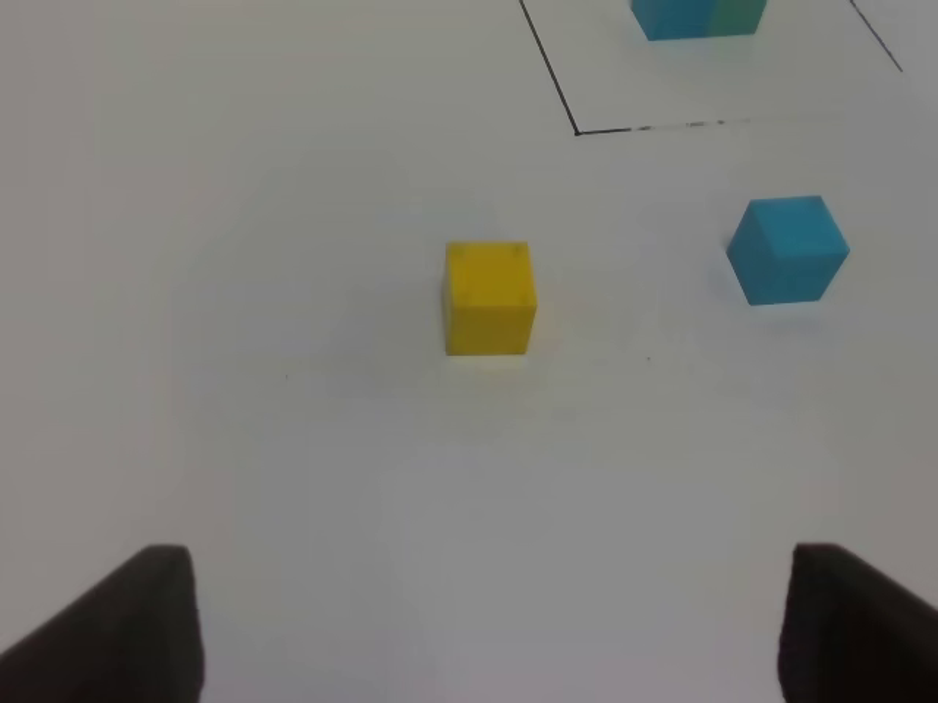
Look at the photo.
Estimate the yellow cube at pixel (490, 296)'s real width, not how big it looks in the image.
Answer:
1.7 inches
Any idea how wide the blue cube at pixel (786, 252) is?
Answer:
2.4 inches
